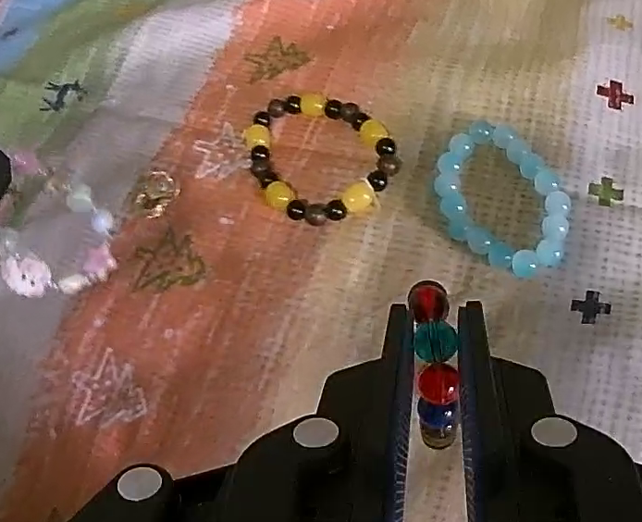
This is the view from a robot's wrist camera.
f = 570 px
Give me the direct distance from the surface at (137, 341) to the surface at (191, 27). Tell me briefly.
They're about 8.2in apart.
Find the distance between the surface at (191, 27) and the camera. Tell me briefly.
13.6in.
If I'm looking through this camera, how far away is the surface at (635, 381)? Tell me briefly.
Somewhere near 7.6in.
